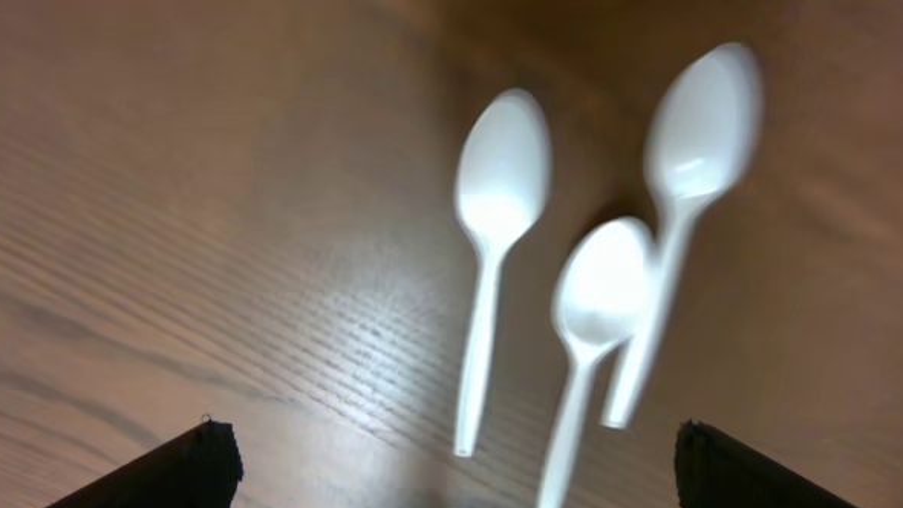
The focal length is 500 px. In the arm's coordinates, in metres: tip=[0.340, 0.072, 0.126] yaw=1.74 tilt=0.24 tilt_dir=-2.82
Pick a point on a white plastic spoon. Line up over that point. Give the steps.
White plastic spoon: pixel (602, 296)
Going straight down, the gripper lands at: (460, 283)
Gap right in the picture ≈ 0.062 m
Gap up in the picture ≈ -0.003 m
Picture right, in the arm's axes = (cos(yaw), sin(yaw)) = (cos(1.74), sin(1.74)) = (-0.168, 0.986)
Picture up, in the arm's axes = (-sin(yaw), cos(yaw)) = (-0.986, -0.168)
Move = gap right × picture right + gap up × picture up = 0.062 × (-0.168, 0.986) + (-0.003) × (-0.986, -0.168) = (-0.007, 0.062) m
Goal = tip + move = (0.340, 0.072) + (-0.007, 0.062) = (0.333, 0.134) m
Length of the move = √((-0.007)² + 0.062²) = 0.062 m
Already lined up (within 0.02 m)? 0.062 ≥ 0.02, so no
